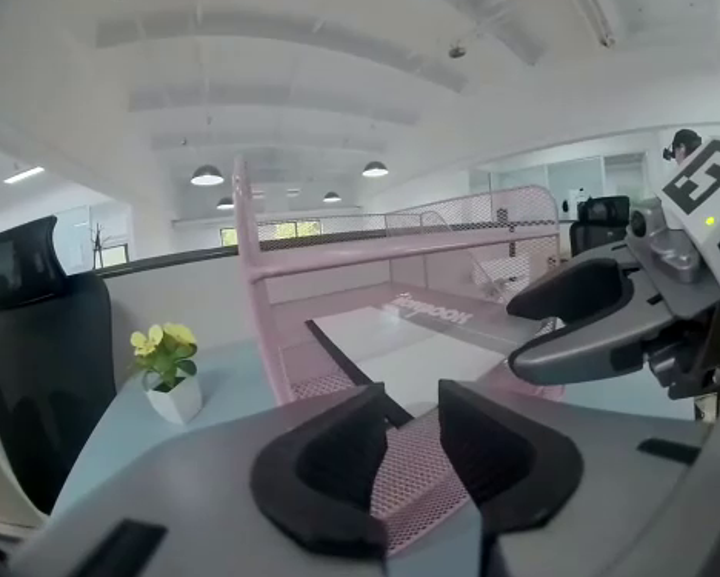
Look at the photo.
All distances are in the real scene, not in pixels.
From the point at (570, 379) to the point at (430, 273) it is 259 mm.
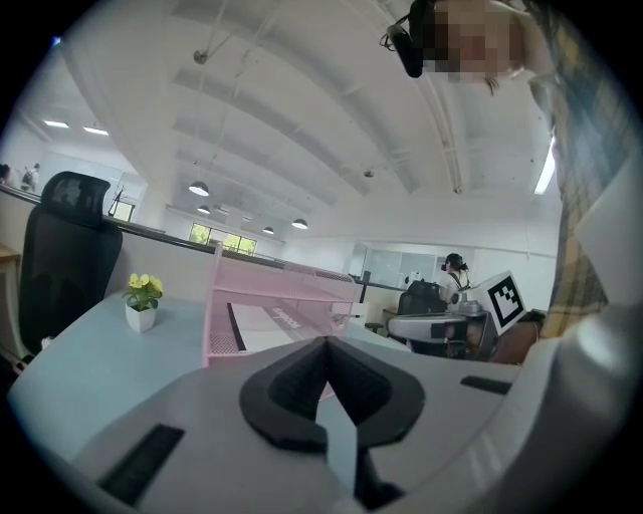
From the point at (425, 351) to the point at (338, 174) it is 3916 mm.
